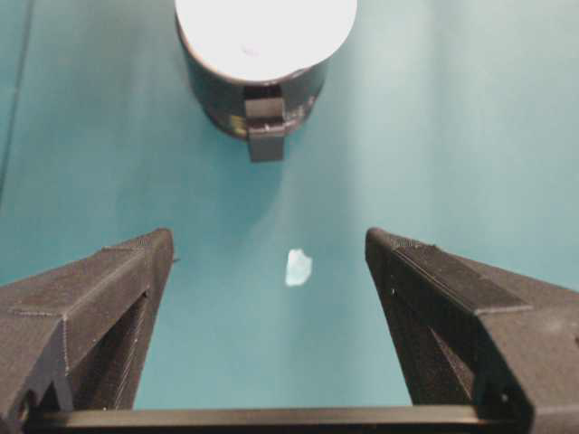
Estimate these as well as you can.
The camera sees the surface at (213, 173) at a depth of 0.300 meters.
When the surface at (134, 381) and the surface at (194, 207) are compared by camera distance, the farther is the surface at (194, 207).
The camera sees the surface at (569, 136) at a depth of 0.313 meters.
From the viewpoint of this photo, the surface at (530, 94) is 0.321 meters away.
